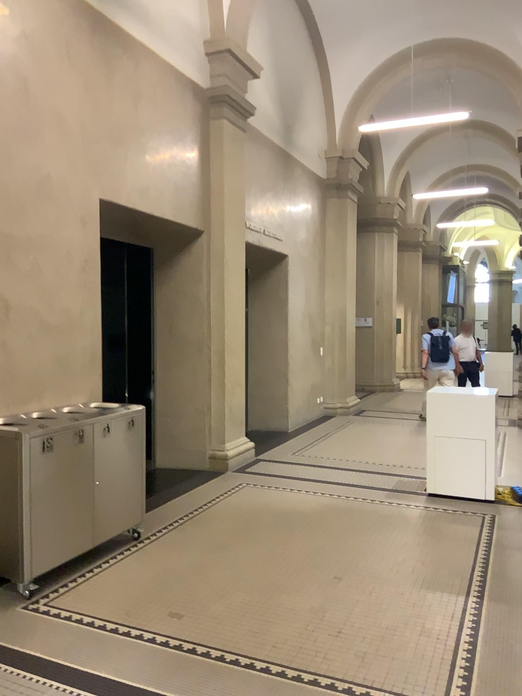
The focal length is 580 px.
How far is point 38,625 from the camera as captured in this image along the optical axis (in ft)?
10.3

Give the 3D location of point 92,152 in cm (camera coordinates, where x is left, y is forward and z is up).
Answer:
(137, 472, 154)

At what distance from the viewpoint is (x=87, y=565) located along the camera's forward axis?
386 centimetres

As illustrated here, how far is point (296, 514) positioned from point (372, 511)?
0.66 meters

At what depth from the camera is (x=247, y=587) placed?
3547 millimetres

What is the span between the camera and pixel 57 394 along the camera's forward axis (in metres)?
4.37

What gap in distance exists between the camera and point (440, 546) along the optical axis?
4.15 metres

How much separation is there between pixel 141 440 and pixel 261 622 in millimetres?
1754

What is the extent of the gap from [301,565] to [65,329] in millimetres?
2460

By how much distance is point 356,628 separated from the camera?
3055 millimetres

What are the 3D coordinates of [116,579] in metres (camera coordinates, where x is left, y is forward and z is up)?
(0.91, 3.66, -1.51)

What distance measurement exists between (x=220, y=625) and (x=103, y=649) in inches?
23.9

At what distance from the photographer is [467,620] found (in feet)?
10.3

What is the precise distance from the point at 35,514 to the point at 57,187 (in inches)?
93.1

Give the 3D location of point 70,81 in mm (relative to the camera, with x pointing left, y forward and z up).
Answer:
(1479, 4516, 2022)

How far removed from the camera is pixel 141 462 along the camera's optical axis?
443 centimetres

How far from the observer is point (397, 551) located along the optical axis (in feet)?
13.4
